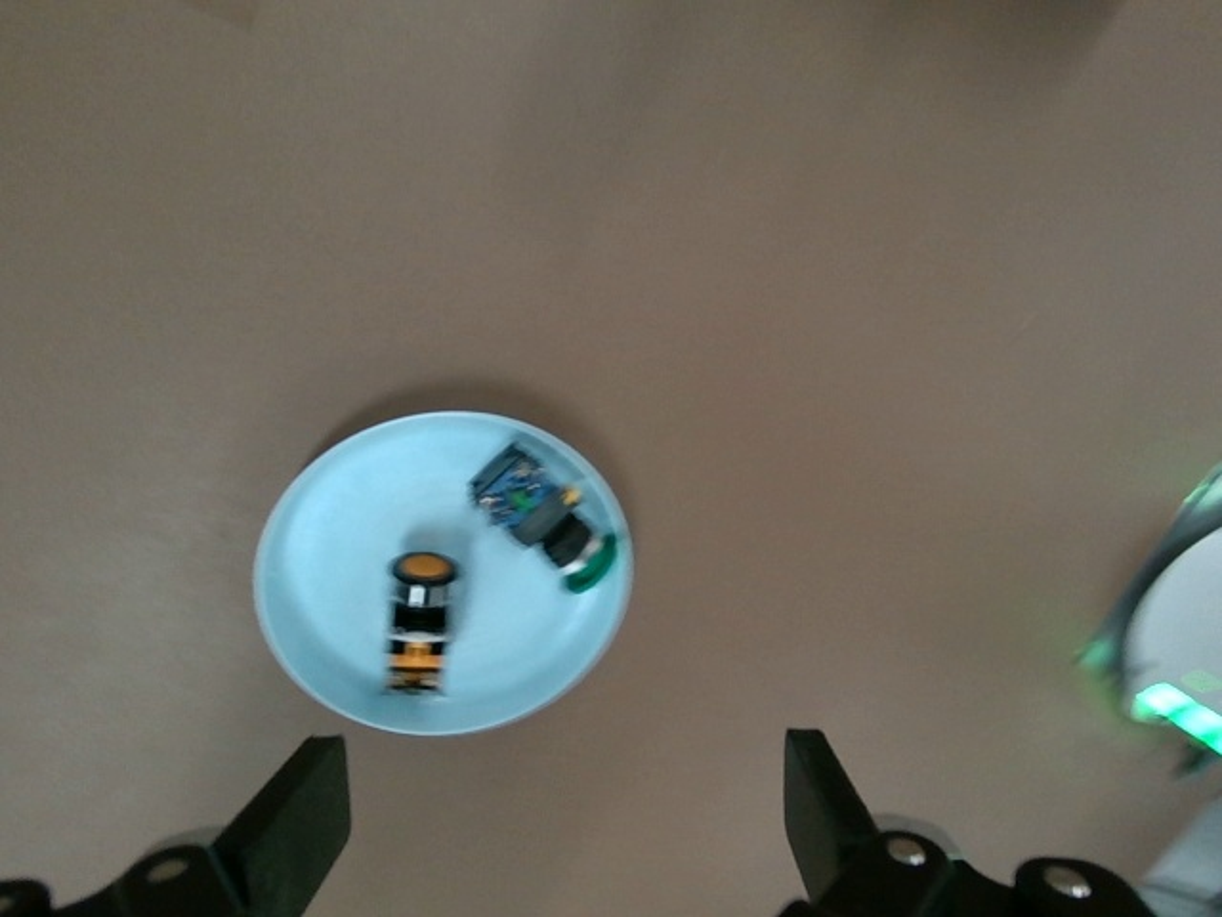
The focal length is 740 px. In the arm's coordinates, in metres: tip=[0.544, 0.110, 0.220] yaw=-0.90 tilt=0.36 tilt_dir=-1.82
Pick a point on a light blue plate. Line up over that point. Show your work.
Light blue plate: at (384, 495)
Where the gripper would land: (493, 433)
Offset right in the picture ~ -0.056 m
Offset up in the picture ~ -0.029 m
Picture right, in the arm's axes = (cos(yaw), sin(yaw)) = (cos(-0.90), sin(-0.90)) = (0.622, -0.783)
Picture up, in the arm's axes = (-sin(yaw), cos(yaw)) = (0.783, 0.622)
Move = offset right * picture right + offset up * picture up = -0.056 * (0.622, -0.783) + (-0.029) * (0.783, 0.622) = (-0.058, 0.026) m
Target = tip + move = (0.544, 0.110) + (-0.058, 0.026) = (0.486, 0.136) m
Distance to move = sqrt((-0.058)**2 + 0.026**2) = 0.064 m
Already lined up (within 0.02 m)? 0.064 >= 0.02, so no
